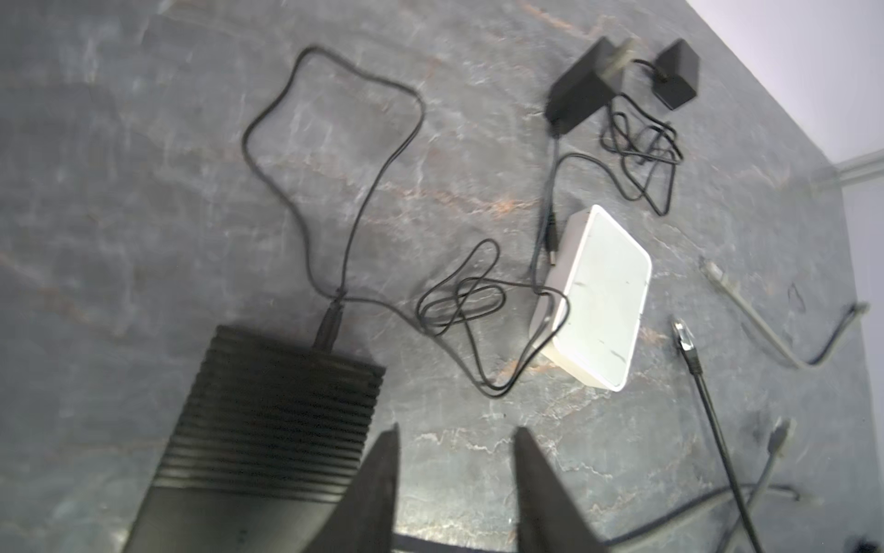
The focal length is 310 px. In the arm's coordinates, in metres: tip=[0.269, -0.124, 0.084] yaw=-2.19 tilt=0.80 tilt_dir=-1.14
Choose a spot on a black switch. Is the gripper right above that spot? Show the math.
Black switch: pixel (267, 420)
Spot straight below the gripper: (378, 407)
Error right in the picture ≈ -0.048 m
Error up in the picture ≈ 0.004 m
Picture right, in the arm's axes = (cos(yaw), sin(yaw)) = (cos(-2.19), sin(-2.19)) = (-0.580, -0.814)
Picture up, in the arm's axes = (-sin(yaw), cos(yaw)) = (0.814, -0.580)
Move = error right · picture right + error up · picture up = -0.048 · (-0.580, -0.814) + 0.004 · (0.814, -0.580) = (0.031, 0.037) m
Target = tip + move = (0.269, -0.124) + (0.031, 0.037) = (0.300, -0.087) m
Length of the move = √(0.031² + 0.037²) = 0.048 m
Lined up (within 0.02 m)? 0.048 ≥ 0.02, so no
